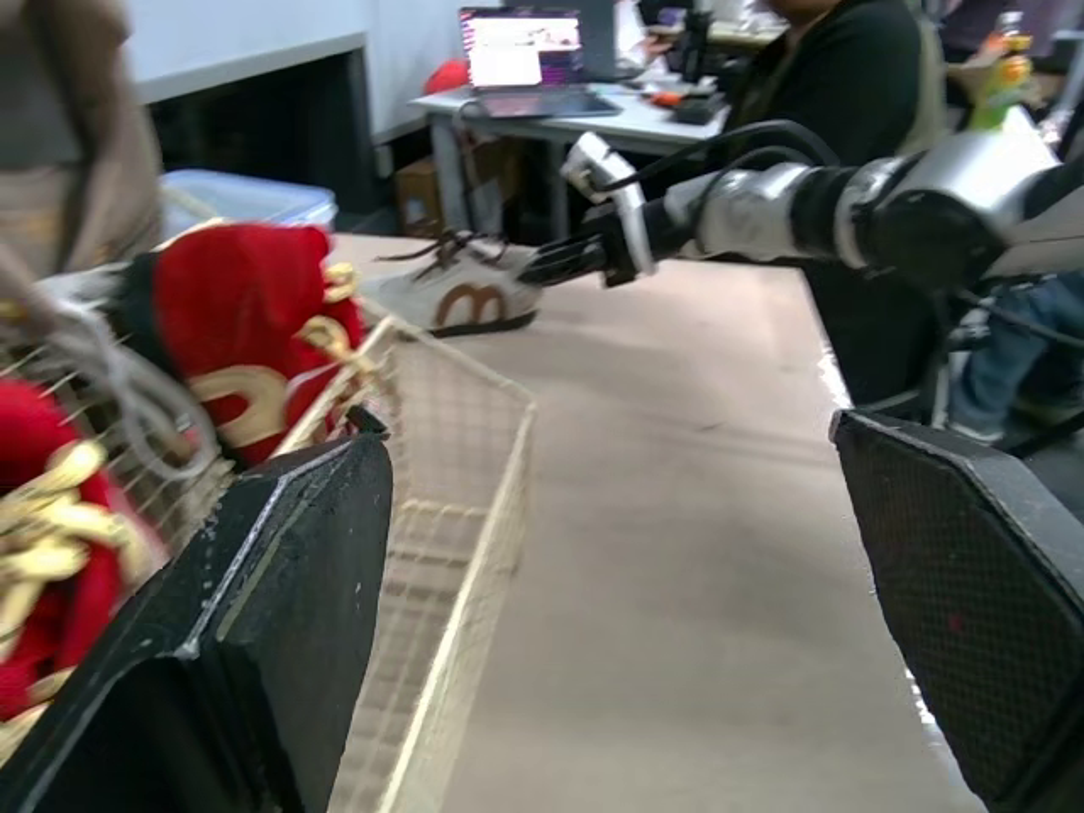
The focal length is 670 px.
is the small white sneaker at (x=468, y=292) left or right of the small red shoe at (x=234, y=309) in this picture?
Right

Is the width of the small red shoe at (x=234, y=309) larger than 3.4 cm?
Yes

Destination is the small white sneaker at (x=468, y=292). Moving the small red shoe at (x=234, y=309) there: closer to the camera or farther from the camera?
Farther

